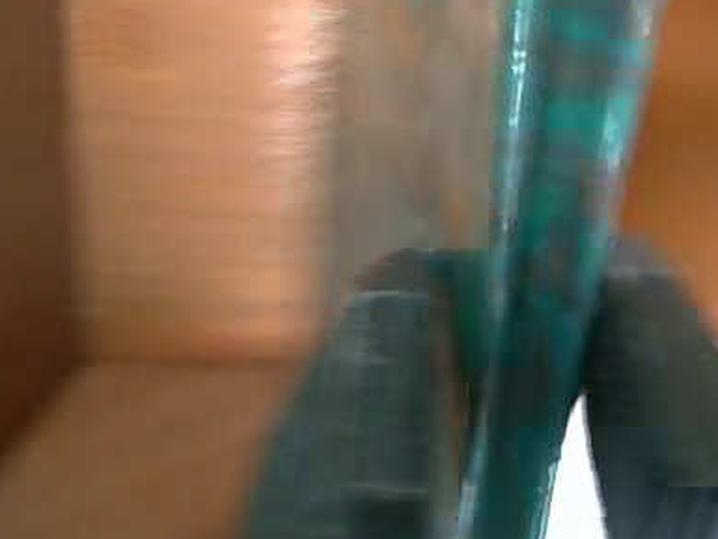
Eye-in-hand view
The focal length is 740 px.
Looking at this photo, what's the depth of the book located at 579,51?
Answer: The image puts the book located at 579,51 at a depth of 63 millimeters.
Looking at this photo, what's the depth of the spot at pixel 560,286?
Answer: The image puts the spot at pixel 560,286 at a depth of 70 millimeters.
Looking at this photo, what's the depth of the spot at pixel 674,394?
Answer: The image puts the spot at pixel 674,394 at a depth of 64 millimeters.
